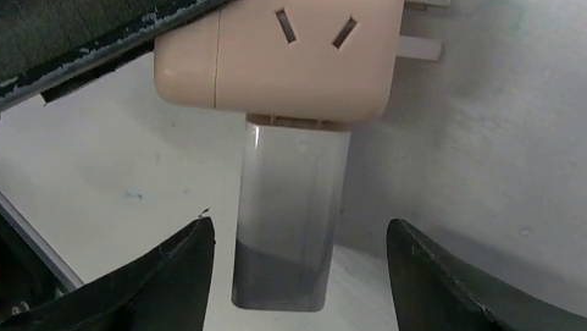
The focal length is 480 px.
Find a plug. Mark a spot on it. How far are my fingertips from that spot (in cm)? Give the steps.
Where the fingertips would meet: at (299, 231), depth ~ 14.9 cm
Plug: at (298, 56), depth ~ 11.2 cm
Forward = object depth - fingertip depth = 11.2 - 14.9 = -3.7 cm
Right of the fingertips ~ 0.0 cm
Down from the fingertips ~ -4.5 cm
Distance = sqrt(forward**2 + right**2 + down**2) = sqrt((-3.7)**2 + 0.0**2 + (-4.5)**2) = 5.8 cm
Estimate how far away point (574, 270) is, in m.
0.137
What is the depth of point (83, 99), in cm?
26.6
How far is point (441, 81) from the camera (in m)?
0.151
